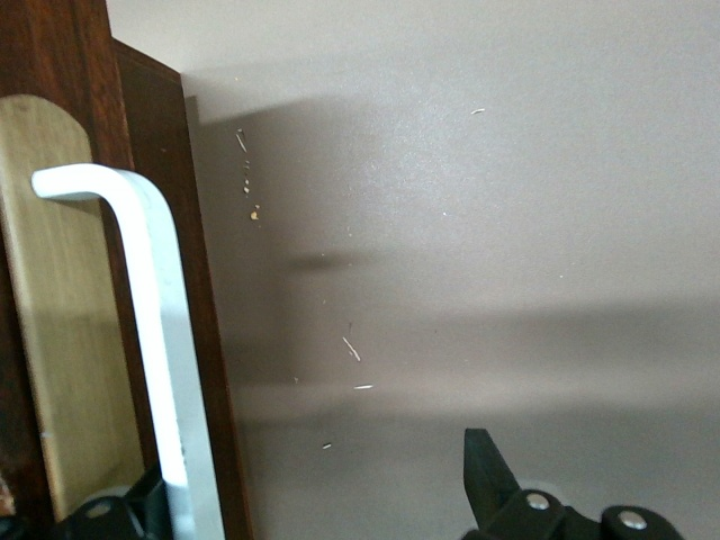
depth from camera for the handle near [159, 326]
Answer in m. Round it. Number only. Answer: 0.11
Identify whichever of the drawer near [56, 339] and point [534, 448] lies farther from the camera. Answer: point [534, 448]
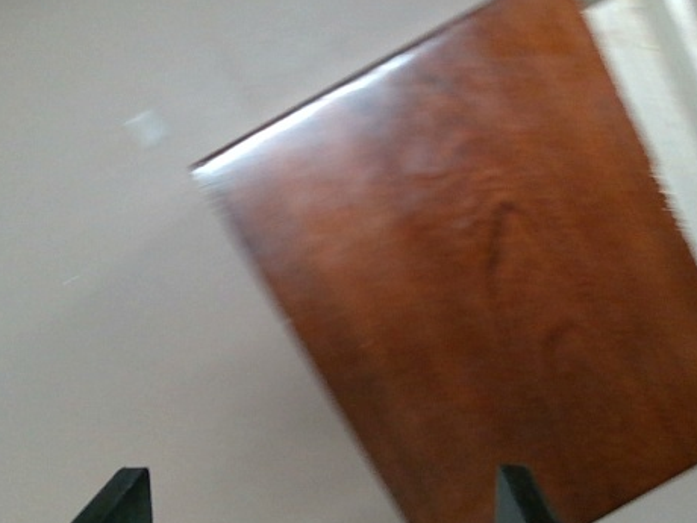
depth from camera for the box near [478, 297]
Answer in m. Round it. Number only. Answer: 0.38
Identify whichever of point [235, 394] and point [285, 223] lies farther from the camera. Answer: point [235, 394]
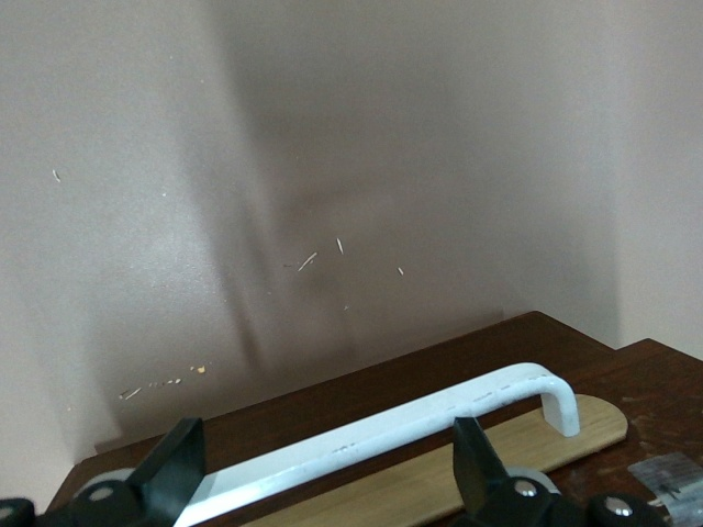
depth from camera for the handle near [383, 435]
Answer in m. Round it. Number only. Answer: 0.16
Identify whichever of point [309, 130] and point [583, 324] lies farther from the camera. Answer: point [583, 324]
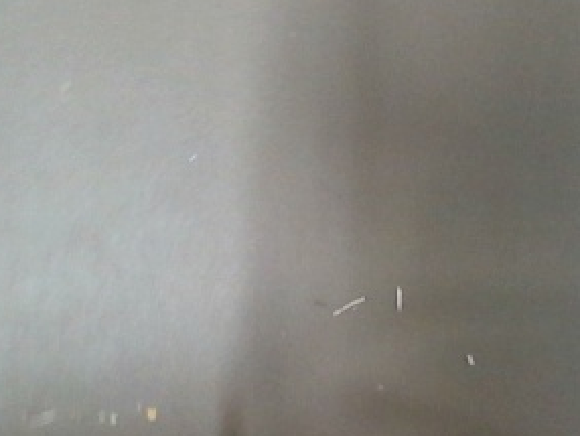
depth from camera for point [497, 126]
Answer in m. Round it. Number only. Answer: 0.37
